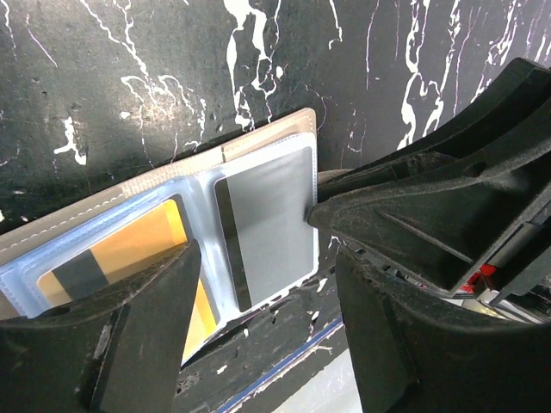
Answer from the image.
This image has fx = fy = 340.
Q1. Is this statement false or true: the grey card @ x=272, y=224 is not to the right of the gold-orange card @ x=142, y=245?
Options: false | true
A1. false

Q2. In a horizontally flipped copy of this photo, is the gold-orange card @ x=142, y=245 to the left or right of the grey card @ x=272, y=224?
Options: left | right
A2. right

